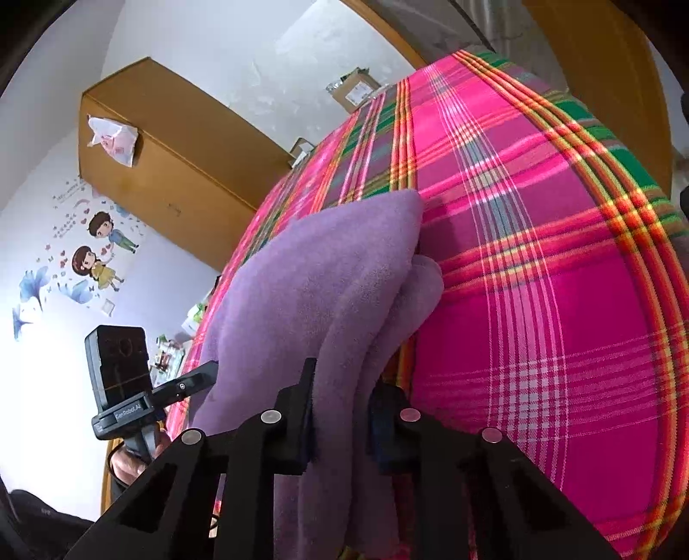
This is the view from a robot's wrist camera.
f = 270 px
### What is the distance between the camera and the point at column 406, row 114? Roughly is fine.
30 cm

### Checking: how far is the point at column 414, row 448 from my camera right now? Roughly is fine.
7 cm

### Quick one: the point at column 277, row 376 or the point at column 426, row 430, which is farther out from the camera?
the point at column 277, row 376

